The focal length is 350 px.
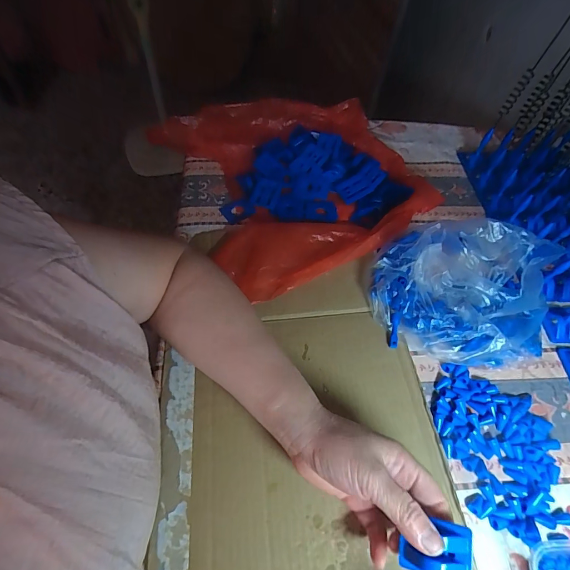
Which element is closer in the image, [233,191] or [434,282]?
[434,282]

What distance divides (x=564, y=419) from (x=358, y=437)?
0.804 feet

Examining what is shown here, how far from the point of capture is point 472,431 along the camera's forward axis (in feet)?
1.077

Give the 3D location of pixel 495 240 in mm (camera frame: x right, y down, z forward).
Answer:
(223, -47, 371)

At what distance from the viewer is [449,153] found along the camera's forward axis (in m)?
0.594

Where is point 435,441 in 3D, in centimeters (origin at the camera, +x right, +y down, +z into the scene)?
(13.9, 14.5, 32.3)

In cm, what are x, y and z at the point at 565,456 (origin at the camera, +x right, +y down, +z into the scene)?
(26.0, 15.9, 32.4)

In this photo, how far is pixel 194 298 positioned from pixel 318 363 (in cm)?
14.1

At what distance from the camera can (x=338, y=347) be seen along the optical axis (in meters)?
0.368

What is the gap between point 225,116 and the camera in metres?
0.573

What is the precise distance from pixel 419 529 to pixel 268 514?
4.84 inches

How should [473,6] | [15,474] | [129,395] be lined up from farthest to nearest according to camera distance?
[473,6] > [129,395] > [15,474]

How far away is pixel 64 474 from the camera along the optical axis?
0.660ft

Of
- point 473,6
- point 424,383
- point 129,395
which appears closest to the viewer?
point 129,395

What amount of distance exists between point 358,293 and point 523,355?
18.3 cm

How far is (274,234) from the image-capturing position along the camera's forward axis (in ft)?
1.424

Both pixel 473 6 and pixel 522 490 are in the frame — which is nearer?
pixel 522 490

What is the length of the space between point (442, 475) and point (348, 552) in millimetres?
104

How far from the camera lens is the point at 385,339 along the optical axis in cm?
37.4

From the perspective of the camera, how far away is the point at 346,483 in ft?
0.780

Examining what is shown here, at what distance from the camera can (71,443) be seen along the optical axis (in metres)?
0.203

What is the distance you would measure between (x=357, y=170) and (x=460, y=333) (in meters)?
0.283
